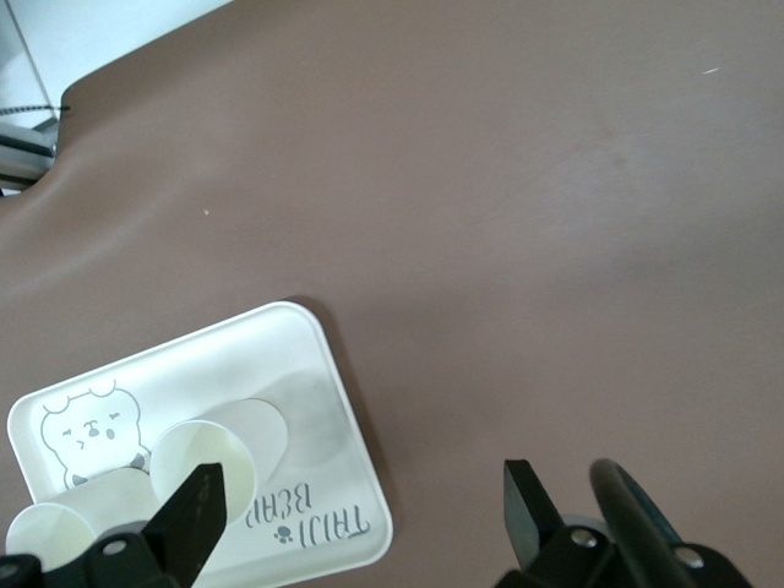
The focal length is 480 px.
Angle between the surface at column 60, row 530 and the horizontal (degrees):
7 degrees
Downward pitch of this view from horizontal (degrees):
80 degrees
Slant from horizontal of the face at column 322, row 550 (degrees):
7 degrees
